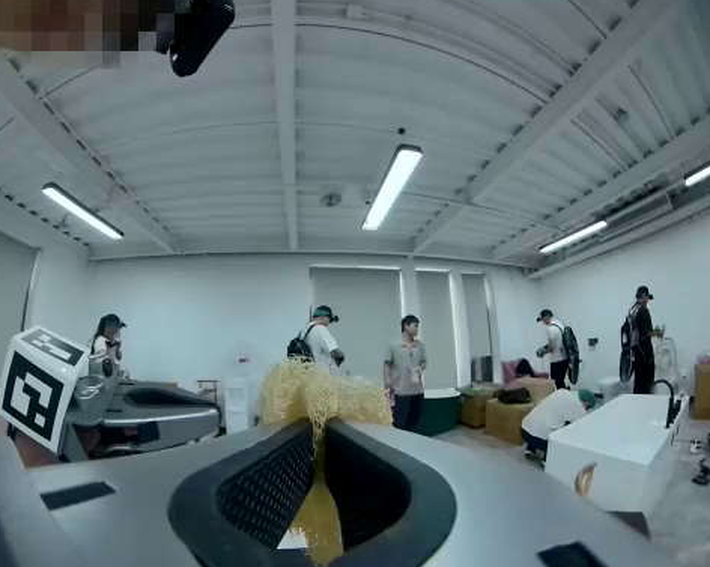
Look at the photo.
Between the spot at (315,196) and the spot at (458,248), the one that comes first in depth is the spot at (315,196).
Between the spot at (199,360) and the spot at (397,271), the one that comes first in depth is the spot at (199,360).
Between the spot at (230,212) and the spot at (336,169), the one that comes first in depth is the spot at (336,169).
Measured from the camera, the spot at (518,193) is 2.4 meters away.
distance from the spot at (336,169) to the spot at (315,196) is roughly 0.5 meters
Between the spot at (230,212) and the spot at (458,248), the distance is 3.6 meters.
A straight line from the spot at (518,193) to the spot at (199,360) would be 4.7 meters long.
